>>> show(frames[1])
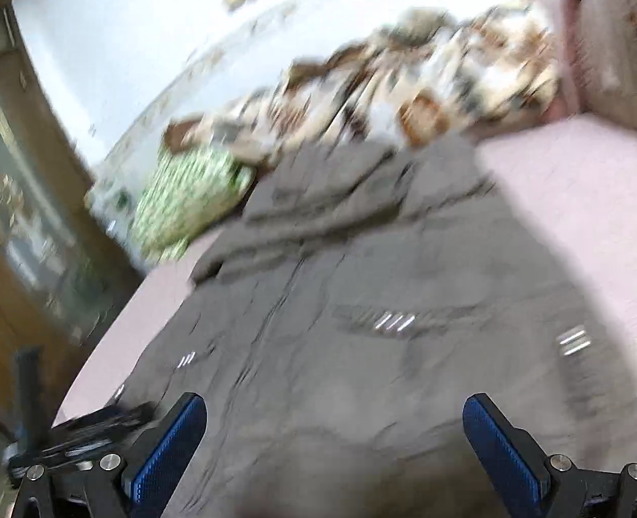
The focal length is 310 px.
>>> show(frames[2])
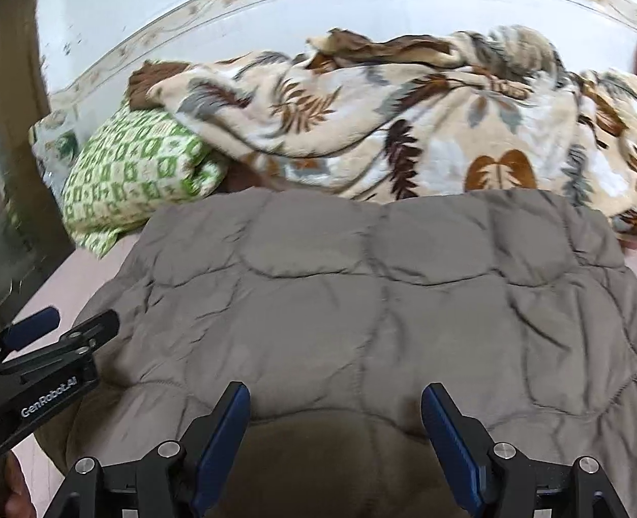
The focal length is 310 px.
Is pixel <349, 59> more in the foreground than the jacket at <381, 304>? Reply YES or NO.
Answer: NO
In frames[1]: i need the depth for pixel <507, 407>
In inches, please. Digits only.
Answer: 4.6
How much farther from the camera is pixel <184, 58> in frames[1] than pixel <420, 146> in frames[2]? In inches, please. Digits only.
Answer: 19.7
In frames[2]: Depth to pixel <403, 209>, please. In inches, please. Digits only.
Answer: 9.1
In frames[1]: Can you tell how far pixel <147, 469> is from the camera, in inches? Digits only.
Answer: 2.2
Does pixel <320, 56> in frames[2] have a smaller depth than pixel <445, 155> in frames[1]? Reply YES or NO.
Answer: NO
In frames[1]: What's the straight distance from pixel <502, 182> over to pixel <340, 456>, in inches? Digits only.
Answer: 15.7
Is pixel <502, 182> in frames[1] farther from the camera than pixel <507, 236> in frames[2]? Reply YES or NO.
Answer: YES
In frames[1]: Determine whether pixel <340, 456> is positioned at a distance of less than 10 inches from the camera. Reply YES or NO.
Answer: YES
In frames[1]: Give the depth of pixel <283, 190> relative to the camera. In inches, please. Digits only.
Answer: 19.0
